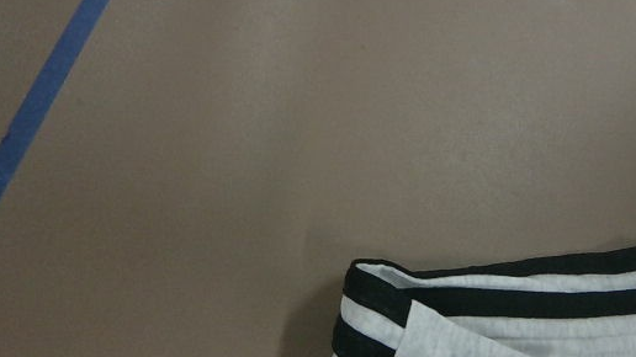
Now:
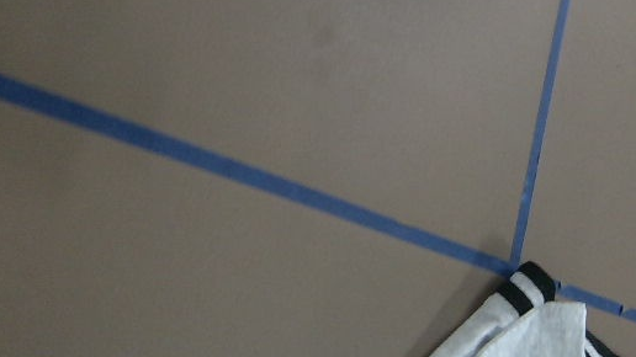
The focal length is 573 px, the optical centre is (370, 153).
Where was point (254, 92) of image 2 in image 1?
out of view
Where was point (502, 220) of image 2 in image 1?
out of view
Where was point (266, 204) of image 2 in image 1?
out of view
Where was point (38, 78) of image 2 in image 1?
out of view
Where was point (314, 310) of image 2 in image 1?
out of view
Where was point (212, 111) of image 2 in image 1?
out of view
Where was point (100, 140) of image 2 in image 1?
out of view
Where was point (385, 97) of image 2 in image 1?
out of view
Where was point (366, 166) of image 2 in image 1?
out of view
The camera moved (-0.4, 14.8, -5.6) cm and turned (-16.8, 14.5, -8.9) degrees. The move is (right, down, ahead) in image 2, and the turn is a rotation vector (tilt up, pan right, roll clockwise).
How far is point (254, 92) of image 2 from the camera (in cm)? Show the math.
Same point in image 1: out of view, so can't triangulate
Estimated depth ~ 28.8 cm
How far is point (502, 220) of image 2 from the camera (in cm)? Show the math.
Same point in image 1: out of view, so can't triangulate
Estimated depth ~ 37.7 cm
